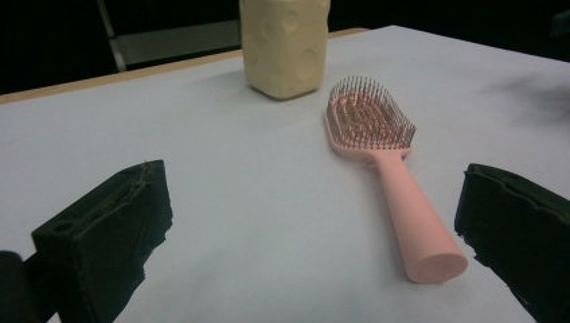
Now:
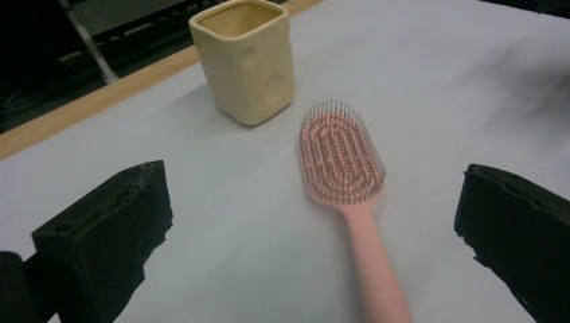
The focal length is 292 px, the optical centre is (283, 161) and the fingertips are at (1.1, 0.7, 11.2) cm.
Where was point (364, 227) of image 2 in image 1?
[395, 167]
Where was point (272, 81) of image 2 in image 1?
[306, 55]
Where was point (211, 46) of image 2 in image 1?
[257, 10]
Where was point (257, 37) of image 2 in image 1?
[300, 5]
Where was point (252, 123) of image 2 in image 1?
[280, 96]
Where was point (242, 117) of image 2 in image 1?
[272, 88]
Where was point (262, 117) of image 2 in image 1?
[291, 92]
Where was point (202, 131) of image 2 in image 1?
[229, 101]
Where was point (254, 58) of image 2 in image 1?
[296, 22]
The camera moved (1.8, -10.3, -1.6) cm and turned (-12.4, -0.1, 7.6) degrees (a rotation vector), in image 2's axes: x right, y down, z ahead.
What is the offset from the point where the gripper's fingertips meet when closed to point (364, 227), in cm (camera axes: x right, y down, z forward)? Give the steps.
Match in image 1: (395, 167)
Lens distortion: small
Without the rotation = (395, 167) rotated by (12.4, 0.1, -7.6) degrees = (394, 88)
Parallax in y = 88 - 227 = -139 px
Pixels from centre = 88 - 161 = -73 px
Depth = (focal length * move down - pixels from centre * move ahead) / parallax = (292 * (-10.3) - (-73) * (-1.6)) / (-139) = (-3007.6 - 116.8) / (-139) = -3124.4 / (-139) = 22.5 cm
Right of the camera = (x - centre x) * depth / focal length = (364 - 283) * 22.5 / 292 = 6.2 cm
Down from the camera = (y - centre y) * depth / focal length = (227 - 161) * 22.5 / 292 = 5.1 cm
From the fingertips = (right, down, depth) - fingertips = (6.2, 5.1, 22.5) - (1.1, 0.7, 11.2) = (5.1, 4.4, 11.3) cm
If I closed now, would that point be between the fingertips? no
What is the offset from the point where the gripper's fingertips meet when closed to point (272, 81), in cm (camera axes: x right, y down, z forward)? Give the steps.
Match in image 1: (306, 55)
Lens distortion: small
Without the rotation = (306, 55) rotated by (12.4, 0.1, -7.6) degrees = (289, -26)
Parallax in y = -26 - 81 = -107 px
Pixels from centre = -26 - 161 = -187 px
Depth = (focal length * move down - pixels from centre * move ahead) / parallax = (292 * (-10.3) - (-187) * (-1.6)) / (-107) = (-3007.6 - 299.2) / (-107) = -3306.8 / (-107) = 30.9 cm
Right of the camera = (x - centre x) * depth / focal length = (272 - 283) * 30.9 / 292 = -1.2 cm
Down from the camera = (y - centre y) * depth / focal length = (81 - 161) * 30.9 / 292 = -8.5 cm
From the fingertips = (right, down, depth) - fingertips = (-1.2, -8.5, 30.9) - (1.1, 0.7, 11.2) = (-2.3, -9.2, 19.7) cm
If I closed now, would that point be between the fingertips? no
